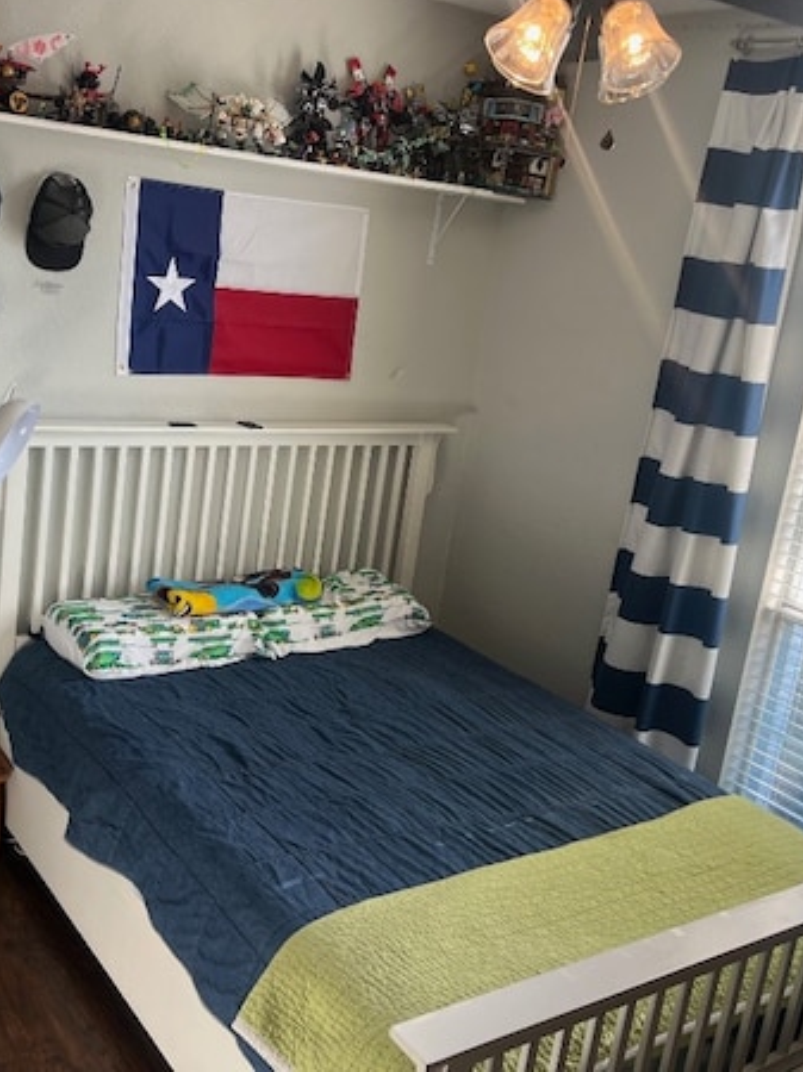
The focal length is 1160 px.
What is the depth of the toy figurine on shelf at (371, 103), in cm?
338.7
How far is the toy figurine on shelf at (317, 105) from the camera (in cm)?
328.1
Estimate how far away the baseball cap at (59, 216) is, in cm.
297.9
